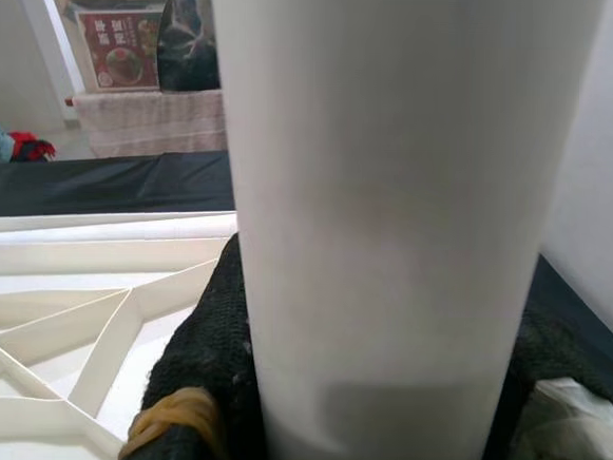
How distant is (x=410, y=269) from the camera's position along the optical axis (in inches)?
2.18

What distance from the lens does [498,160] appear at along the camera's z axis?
0.05 meters

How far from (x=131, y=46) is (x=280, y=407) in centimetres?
114.5

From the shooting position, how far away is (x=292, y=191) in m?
0.06

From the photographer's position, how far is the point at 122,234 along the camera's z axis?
39.3 centimetres

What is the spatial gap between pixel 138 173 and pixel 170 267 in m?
0.28

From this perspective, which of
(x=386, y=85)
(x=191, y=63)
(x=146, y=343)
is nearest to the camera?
(x=386, y=85)

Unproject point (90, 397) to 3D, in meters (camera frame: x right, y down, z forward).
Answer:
(-0.133, 0.103, 0.263)

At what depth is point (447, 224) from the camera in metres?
0.05

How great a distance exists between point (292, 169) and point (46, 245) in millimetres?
406

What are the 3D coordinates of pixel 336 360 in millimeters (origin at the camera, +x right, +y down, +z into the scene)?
(4, 18, 57)

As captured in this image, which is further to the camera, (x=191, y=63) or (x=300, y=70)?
(x=191, y=63)

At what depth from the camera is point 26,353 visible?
11.88 inches

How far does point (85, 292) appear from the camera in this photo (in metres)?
0.34

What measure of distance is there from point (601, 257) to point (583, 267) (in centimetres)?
2.4

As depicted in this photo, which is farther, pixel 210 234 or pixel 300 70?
pixel 210 234

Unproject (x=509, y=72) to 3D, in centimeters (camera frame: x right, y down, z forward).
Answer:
(2.2, -1.7, 4.6)

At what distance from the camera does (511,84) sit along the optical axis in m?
0.05

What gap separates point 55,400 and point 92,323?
0.07 m

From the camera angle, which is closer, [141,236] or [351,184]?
[351,184]

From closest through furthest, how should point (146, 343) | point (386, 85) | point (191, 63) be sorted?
1. point (386, 85)
2. point (146, 343)
3. point (191, 63)

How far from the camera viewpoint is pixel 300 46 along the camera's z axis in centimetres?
4.8

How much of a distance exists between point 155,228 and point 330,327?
359mm
